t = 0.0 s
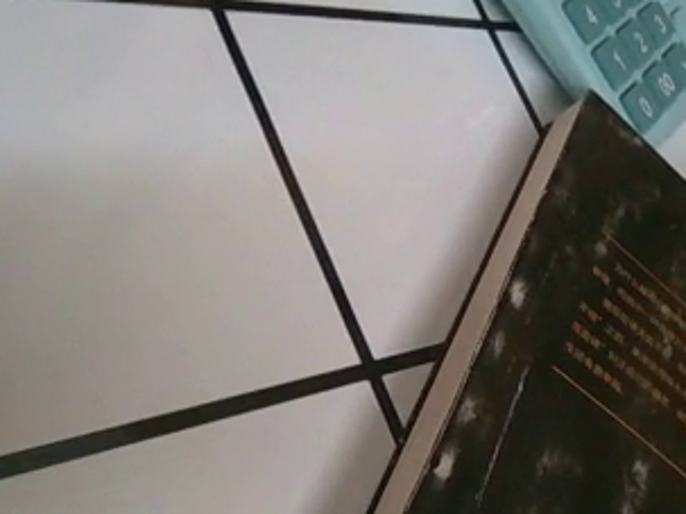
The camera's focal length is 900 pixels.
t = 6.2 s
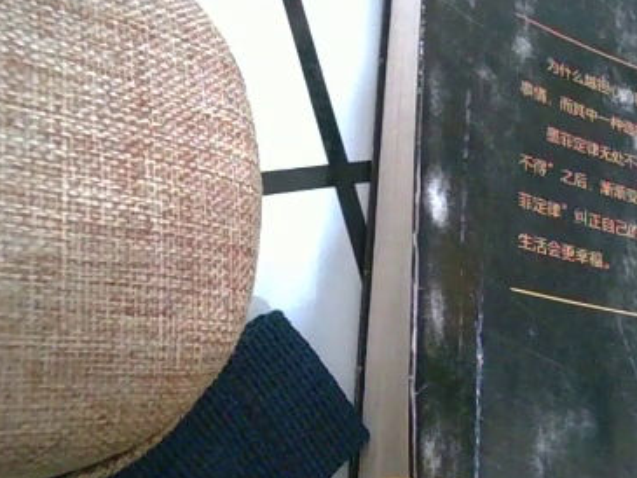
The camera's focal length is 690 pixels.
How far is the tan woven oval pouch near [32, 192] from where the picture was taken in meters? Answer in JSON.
{"result_m": 0.065}
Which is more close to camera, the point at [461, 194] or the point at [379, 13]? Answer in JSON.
{"result": "point at [461, 194]"}
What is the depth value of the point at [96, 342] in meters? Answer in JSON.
{"result_m": 0.065}
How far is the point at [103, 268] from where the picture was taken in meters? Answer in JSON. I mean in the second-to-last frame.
{"result_m": 0.181}
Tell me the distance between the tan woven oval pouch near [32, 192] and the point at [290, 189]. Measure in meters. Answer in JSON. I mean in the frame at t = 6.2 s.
{"result_m": 0.053}
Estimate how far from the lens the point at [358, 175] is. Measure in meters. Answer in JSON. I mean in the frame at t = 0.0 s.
{"result_m": 0.230}
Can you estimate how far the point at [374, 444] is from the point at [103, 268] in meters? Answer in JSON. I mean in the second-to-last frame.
{"result_m": 0.067}
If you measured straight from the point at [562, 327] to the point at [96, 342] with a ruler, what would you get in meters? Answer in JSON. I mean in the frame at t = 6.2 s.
{"result_m": 0.077}
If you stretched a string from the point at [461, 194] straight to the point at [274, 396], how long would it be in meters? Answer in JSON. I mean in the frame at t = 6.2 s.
{"result_m": 0.043}
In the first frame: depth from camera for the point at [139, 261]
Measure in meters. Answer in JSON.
{"result_m": 0.185}
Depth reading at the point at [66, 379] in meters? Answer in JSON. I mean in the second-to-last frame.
{"result_m": 0.166}
